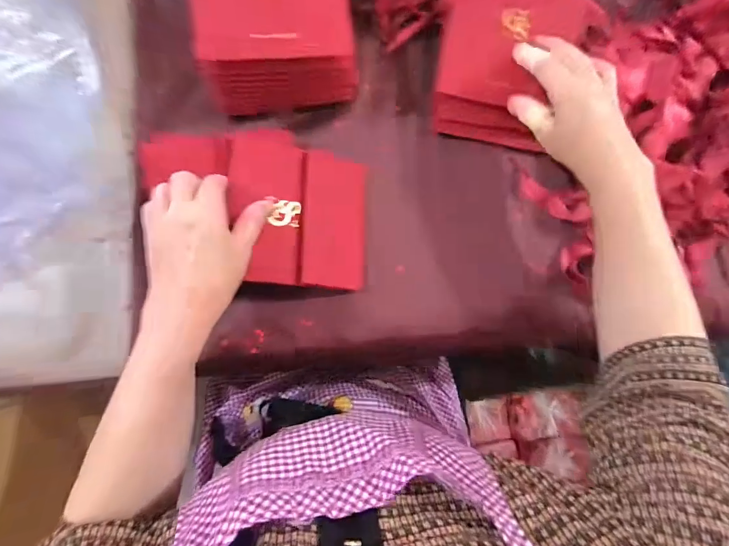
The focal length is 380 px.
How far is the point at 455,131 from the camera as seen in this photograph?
0.432 meters

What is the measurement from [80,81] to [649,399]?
0.592 metres

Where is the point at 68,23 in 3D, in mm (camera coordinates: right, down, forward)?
(-308, -260, 400)

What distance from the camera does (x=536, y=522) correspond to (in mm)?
247

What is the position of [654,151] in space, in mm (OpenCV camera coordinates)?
(305, -128, 404)

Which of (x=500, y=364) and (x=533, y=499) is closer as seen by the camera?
(x=533, y=499)

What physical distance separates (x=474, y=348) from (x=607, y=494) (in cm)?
19.7

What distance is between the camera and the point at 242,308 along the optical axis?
387 mm

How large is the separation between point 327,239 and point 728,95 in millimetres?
445

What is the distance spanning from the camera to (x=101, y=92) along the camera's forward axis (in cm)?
38.5

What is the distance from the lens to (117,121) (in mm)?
388

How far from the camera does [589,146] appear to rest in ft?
1.148

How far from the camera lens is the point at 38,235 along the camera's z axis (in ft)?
1.248

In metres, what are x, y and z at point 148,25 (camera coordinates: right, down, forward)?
(-0.228, -0.262, 0.405)

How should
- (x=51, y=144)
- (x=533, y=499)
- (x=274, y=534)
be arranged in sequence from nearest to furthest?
(x=274, y=534), (x=533, y=499), (x=51, y=144)

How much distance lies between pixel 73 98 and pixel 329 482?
41.5 cm

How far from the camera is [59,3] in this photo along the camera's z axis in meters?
0.398

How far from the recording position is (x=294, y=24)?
36.3 centimetres

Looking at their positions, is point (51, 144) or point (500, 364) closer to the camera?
point (51, 144)

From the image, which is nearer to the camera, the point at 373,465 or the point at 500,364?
the point at 373,465

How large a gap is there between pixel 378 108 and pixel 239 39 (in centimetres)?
16.0

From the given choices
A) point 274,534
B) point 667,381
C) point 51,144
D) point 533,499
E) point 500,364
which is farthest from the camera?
point 500,364

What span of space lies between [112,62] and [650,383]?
0.590 m
